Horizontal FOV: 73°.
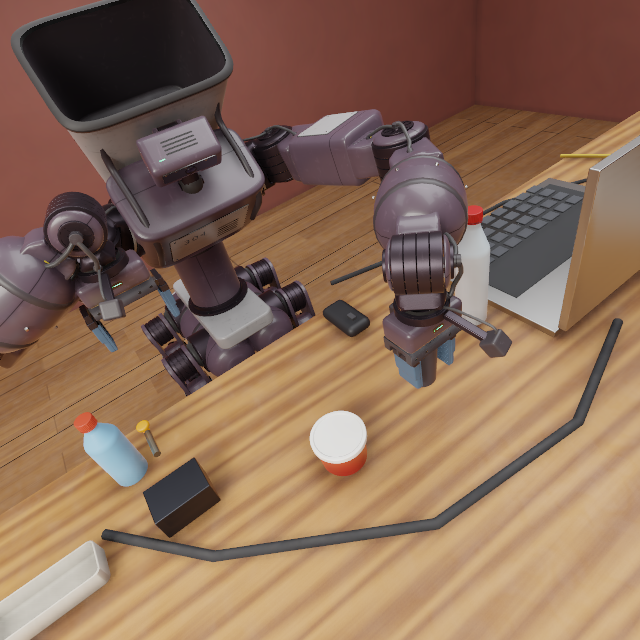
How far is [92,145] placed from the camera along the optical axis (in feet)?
2.635

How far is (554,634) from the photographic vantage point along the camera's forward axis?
1.579 feet

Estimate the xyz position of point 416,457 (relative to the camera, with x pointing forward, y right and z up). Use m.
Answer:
(0.673, 0.150, -0.213)

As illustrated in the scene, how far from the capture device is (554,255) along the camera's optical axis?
93.0 cm

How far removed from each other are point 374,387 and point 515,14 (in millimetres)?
3639

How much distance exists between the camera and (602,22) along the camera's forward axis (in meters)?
2.792

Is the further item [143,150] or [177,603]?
[143,150]

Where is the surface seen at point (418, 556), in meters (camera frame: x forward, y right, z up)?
(0.569, 0.129, -0.310)

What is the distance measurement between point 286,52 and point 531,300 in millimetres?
2576

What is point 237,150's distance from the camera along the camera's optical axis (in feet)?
3.096

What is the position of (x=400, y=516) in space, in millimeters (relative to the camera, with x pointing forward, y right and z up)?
(612, 114, -277)

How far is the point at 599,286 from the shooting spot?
76.4 cm

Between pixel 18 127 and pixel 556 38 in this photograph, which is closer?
pixel 18 127

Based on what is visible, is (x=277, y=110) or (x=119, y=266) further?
(x=277, y=110)

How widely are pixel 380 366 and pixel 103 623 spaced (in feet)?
1.883

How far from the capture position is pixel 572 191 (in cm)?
109.9

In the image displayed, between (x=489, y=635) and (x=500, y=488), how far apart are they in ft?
0.591

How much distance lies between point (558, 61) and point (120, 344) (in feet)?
11.562

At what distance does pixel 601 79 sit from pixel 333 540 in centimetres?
361.0

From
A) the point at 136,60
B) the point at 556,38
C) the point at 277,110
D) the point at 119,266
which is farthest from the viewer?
the point at 556,38

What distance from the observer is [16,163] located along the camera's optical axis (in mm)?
2212

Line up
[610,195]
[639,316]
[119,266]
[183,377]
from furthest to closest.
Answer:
1. [183,377]
2. [639,316]
3. [610,195]
4. [119,266]

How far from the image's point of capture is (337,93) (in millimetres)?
3056
